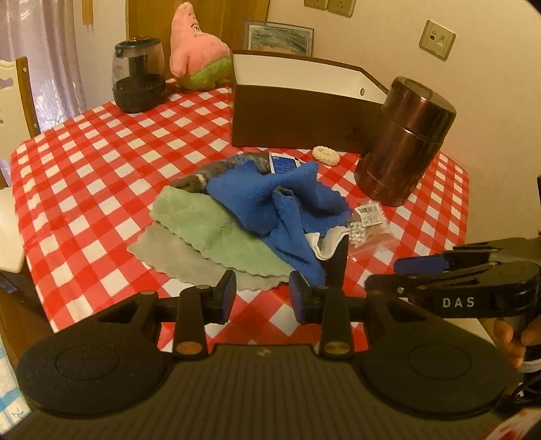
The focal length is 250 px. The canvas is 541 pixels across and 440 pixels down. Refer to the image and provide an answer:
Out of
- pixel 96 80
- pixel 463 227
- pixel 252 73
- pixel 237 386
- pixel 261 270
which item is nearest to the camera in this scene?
pixel 237 386

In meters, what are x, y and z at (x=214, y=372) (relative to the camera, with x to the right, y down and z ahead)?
(-0.011, 0.037, 0.051)

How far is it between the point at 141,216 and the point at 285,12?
2.599 feet

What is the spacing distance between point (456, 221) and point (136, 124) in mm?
676

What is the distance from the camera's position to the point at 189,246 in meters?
0.280

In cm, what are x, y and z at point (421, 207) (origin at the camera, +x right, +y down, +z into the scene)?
(29.3, -1.3, 40.2)

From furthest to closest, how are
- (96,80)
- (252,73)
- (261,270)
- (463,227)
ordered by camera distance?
1. (96,80)
2. (252,73)
3. (463,227)
4. (261,270)

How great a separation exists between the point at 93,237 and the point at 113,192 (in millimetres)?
82

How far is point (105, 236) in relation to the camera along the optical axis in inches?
10.89

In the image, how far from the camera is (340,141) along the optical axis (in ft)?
1.462

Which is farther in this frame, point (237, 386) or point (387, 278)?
point (387, 278)

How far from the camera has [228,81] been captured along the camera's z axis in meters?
0.601

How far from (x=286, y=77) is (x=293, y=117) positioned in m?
0.244

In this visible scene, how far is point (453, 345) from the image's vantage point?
4.9cm

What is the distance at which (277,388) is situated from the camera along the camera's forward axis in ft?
0.151

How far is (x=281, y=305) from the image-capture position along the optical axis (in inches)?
10.24

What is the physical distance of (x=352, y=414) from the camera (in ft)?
0.119

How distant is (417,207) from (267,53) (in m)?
0.468

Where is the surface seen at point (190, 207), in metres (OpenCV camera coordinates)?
(-0.083, -0.007, 0.279)

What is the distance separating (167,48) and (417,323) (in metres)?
0.720

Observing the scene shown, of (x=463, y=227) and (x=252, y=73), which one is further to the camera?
(x=252, y=73)

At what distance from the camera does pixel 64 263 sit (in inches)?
9.35

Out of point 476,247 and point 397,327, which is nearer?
point 397,327
